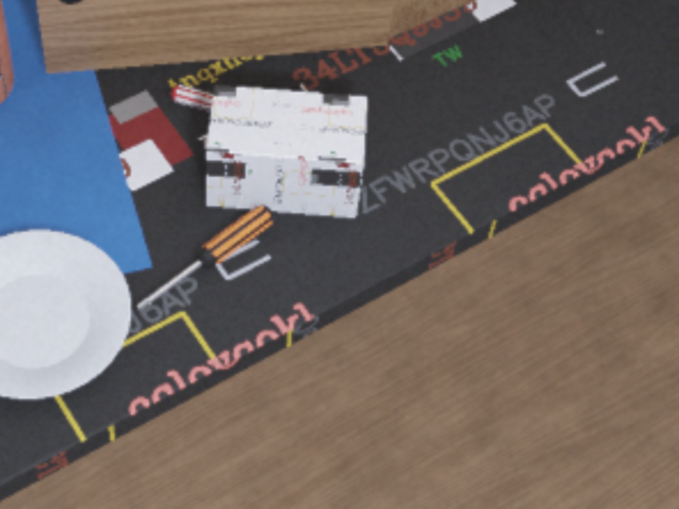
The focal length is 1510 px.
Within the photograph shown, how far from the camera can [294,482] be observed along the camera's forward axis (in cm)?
185.5

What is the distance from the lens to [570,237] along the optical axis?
2.081 metres

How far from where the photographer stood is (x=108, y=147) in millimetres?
1238

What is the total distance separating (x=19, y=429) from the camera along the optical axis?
3.595 ft

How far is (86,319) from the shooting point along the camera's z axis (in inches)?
45.05

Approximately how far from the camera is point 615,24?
1.350 m

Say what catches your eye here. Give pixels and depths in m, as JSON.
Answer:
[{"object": "plate", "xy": [33, 315], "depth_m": 1.143}]

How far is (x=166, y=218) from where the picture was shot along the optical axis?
1.205m
